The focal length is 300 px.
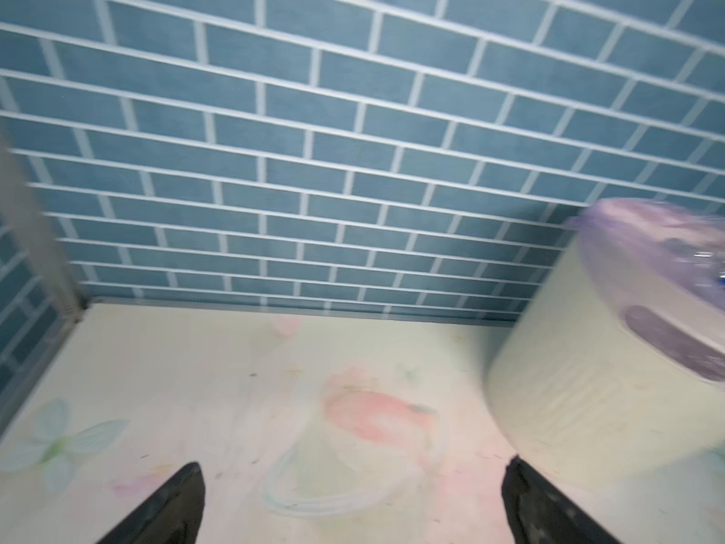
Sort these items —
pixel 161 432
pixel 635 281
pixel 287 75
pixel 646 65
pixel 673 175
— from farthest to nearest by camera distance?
1. pixel 673 175
2. pixel 646 65
3. pixel 161 432
4. pixel 287 75
5. pixel 635 281

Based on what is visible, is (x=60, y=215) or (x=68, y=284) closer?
(x=60, y=215)

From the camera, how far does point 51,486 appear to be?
0.305m

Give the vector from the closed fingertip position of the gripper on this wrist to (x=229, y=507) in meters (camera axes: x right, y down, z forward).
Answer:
(-0.149, 0.194, 0.235)

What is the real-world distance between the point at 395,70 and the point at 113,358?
51.6 centimetres

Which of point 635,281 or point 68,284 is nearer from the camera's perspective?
point 635,281

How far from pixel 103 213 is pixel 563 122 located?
625 mm

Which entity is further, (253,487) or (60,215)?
(60,215)

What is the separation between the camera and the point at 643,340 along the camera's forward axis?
0.294 m

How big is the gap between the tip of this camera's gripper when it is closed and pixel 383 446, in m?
0.371

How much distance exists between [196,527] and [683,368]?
39.2 centimetres

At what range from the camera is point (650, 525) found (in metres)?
0.421

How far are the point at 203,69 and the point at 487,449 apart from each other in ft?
1.902

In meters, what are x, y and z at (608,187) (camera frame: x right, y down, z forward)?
(0.403, -0.129, 0.522)

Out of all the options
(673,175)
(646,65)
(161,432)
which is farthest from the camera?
(673,175)

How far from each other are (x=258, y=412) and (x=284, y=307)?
0.618ft

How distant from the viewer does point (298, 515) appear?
0.336 meters

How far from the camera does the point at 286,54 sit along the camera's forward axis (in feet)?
1.068

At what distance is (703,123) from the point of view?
0.478m

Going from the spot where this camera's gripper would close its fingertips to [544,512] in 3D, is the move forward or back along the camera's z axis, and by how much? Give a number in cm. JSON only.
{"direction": "back", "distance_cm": 2.0}

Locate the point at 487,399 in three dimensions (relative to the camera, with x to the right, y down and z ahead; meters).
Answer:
(0.207, 0.200, 0.502)

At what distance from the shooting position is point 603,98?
42.8 centimetres

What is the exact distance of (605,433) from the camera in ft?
1.160

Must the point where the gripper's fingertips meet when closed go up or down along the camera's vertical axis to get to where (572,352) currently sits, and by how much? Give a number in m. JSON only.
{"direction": "down", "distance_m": 0.031}

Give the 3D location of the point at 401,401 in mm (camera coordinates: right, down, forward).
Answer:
(61, 194, 475)

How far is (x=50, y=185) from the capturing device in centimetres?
36.3

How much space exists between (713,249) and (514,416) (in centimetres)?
31.6
